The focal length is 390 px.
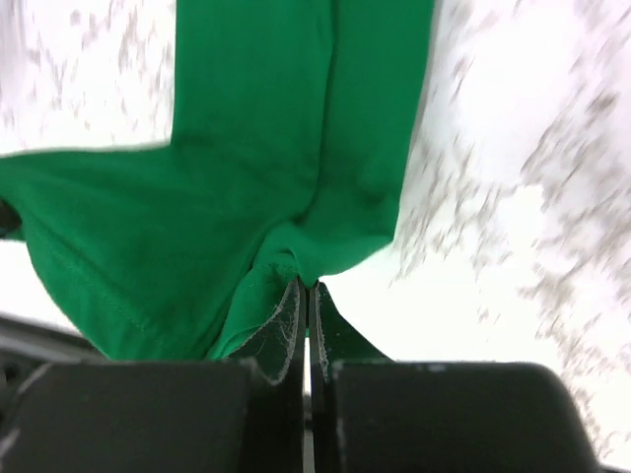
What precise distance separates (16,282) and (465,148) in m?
0.491

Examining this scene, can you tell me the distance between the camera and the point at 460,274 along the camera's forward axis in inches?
10.20

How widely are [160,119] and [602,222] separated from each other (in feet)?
1.076

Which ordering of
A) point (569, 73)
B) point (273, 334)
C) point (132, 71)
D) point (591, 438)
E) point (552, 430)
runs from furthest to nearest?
1. point (132, 71)
2. point (591, 438)
3. point (569, 73)
4. point (273, 334)
5. point (552, 430)

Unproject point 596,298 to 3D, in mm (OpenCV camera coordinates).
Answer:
(173, 37, 232)

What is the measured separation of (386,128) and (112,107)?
246 mm

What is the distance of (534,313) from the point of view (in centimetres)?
24.7

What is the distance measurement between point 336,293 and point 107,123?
0.254m

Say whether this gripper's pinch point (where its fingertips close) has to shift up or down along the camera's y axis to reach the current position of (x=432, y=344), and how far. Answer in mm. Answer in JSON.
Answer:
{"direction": "down", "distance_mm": 56}

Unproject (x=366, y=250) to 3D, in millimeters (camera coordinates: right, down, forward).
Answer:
(35, 9, 256)

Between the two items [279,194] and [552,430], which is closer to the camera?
[552,430]

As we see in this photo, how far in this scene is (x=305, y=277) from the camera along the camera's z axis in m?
0.146

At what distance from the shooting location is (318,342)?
0.296 ft

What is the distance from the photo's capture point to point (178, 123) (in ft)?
1.003

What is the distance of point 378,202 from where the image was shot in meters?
0.260

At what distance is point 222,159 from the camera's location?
0.289m

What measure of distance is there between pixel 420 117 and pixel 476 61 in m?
0.045

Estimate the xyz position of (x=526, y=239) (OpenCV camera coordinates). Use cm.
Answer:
(13.4, 0.2, 24.0)

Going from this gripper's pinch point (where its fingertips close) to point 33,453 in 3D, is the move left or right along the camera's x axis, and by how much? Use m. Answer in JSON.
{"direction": "left", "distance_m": 0.020}

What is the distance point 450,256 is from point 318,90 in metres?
0.143

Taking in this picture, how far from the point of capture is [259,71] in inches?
10.76

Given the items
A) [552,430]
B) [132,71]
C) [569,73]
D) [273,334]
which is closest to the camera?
[552,430]

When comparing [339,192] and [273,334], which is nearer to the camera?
[273,334]

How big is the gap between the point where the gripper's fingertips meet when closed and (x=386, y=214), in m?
0.125

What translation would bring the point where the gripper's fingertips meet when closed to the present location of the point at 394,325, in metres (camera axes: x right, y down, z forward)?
(0.061, 0.044, 0.134)

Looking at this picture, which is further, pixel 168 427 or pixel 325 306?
pixel 325 306

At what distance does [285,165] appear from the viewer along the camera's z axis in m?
0.278
